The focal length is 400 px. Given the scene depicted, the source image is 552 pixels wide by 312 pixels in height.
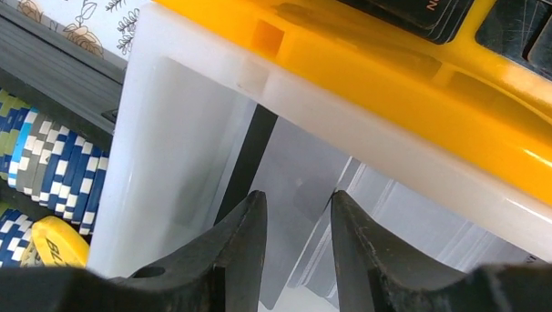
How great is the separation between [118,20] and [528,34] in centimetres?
17.9

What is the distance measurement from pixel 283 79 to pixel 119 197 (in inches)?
2.64

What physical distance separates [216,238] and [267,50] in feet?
0.15

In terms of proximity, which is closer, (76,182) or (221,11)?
(221,11)

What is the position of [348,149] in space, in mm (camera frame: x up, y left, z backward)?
(1, -16, -88)

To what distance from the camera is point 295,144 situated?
0.16 metres

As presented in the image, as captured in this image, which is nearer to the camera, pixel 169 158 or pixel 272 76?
pixel 272 76

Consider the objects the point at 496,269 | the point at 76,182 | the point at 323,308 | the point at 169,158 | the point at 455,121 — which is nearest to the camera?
the point at 496,269

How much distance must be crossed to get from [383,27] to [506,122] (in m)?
0.08

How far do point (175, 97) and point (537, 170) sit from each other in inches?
3.66

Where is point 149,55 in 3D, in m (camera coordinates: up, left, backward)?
(0.025, 0.032, -0.102)

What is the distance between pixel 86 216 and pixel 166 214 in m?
0.03

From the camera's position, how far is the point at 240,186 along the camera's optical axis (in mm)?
182

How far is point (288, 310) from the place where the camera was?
20.8 centimetres

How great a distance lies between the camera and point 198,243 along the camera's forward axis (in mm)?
95

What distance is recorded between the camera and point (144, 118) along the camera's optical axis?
0.11 meters

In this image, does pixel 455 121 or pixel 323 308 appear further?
pixel 323 308

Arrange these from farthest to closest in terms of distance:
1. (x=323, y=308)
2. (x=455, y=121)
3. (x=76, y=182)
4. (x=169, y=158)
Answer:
(x=323, y=308) > (x=76, y=182) > (x=169, y=158) > (x=455, y=121)

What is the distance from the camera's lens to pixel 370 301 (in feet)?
0.22

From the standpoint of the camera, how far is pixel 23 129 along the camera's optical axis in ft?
0.53

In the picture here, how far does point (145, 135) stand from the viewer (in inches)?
4.51

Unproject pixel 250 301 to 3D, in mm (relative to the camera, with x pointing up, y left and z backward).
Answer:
(-39, 7, -107)

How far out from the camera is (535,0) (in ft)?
0.41
